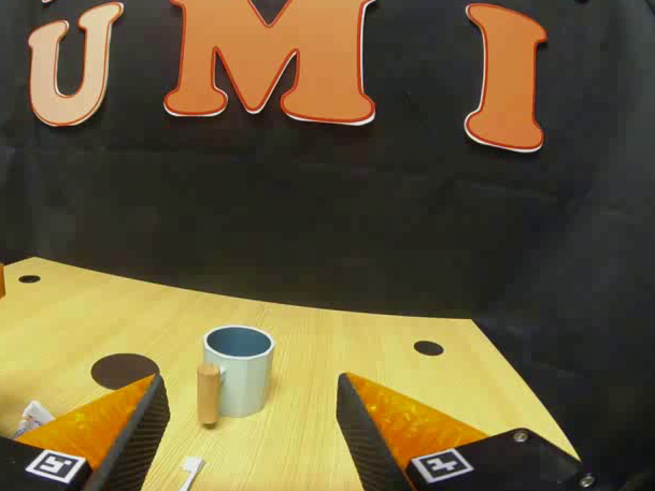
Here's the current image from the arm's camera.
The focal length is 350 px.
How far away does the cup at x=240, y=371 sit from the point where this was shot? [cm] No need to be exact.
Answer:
31 cm
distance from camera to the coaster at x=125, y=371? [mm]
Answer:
366 mm
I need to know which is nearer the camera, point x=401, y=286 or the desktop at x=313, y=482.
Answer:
the desktop at x=313, y=482
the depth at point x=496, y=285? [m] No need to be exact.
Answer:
0.62 m
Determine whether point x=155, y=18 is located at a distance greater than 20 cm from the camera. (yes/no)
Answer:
yes
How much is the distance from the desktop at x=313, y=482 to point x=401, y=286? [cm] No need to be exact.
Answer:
45 cm
